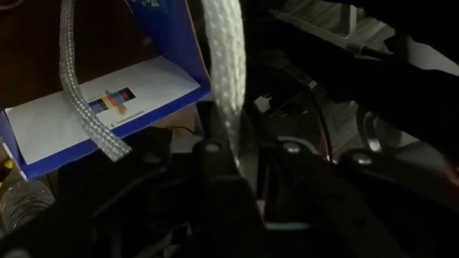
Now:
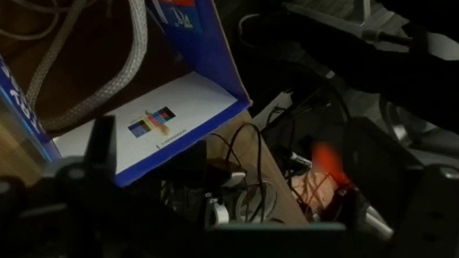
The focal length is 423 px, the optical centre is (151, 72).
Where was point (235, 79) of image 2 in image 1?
[199, 63]
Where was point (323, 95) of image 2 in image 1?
[300, 102]
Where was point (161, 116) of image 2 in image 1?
[120, 96]
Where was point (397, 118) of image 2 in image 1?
[372, 132]
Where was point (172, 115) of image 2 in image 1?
[132, 96]
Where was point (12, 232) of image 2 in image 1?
on the gripper
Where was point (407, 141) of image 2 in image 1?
[381, 155]
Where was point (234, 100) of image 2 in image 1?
[197, 85]
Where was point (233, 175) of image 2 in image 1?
hidden
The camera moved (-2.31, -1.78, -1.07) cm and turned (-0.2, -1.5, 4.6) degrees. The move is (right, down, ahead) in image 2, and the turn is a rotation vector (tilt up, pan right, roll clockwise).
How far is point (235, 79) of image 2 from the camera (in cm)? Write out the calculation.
Match in image 1: (199, 63)
Lens distortion: small
Without the rotation = (199, 63) rotated by (0.2, 1.5, -4.6) degrees = (209, 57)
Shift in x = 209 - 235 = -26 px
Pixels from centre = 209 - 151 = 58 px
Depth = (focal length · move right - pixels from centre · move ahead) / shift = (423 · (-2.31) - 58 · (-1.07)) / (-26) = (-977.13 - (-62.06)) / (-26) = -915.07 / (-26) = 35.2 cm
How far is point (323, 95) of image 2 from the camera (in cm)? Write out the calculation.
Match in image 1: (300, 102)
Lens distortion: small
Without the rotation = (300, 102) rotated by (0.2, 1.5, -4.6) degrees = (314, 88)
Shift in x = 314 - 323 = -9 px, too small to triangulate
Depth ≈ 104.0 cm
